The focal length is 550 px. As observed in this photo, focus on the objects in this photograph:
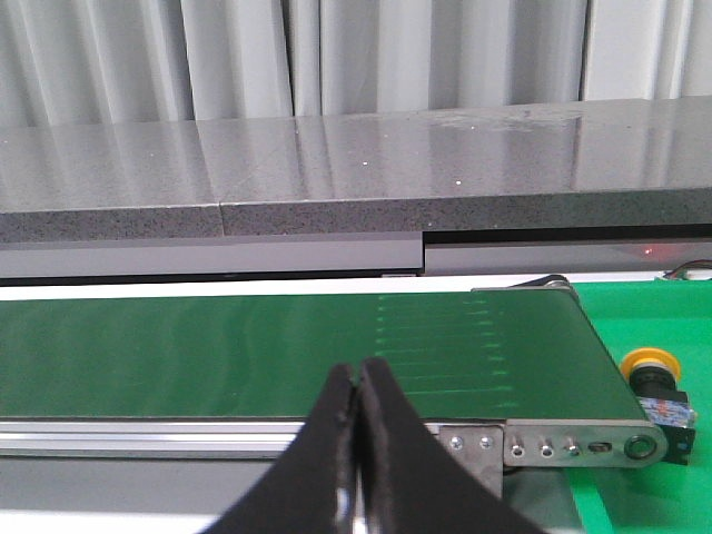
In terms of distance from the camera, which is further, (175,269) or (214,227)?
(175,269)

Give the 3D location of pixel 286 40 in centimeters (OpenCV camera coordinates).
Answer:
(-13.8, -44.7, 115.2)

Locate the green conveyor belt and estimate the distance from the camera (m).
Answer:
[278,338], 0.383 m

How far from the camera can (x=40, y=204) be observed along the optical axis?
2.092 feet

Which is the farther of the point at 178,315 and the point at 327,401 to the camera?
the point at 178,315

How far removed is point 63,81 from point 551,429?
4.232 ft

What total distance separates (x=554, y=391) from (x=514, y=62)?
0.962 meters

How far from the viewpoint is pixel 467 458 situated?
0.299 metres

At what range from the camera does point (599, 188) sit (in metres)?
0.571

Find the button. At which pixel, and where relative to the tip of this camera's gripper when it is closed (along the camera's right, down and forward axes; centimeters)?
(655, 384), offset (20.1, 5.6, 25.6)

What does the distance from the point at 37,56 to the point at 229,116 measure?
41.6 cm

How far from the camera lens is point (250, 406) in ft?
1.039

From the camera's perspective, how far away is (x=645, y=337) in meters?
0.478

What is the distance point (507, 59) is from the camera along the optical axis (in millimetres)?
1111

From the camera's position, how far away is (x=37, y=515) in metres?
0.343

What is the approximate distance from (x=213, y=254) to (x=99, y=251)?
0.134m

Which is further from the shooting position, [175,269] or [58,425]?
[175,269]

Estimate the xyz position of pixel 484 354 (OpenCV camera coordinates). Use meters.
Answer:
(0.084, 0.064, 0.351)

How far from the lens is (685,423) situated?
0.338 m
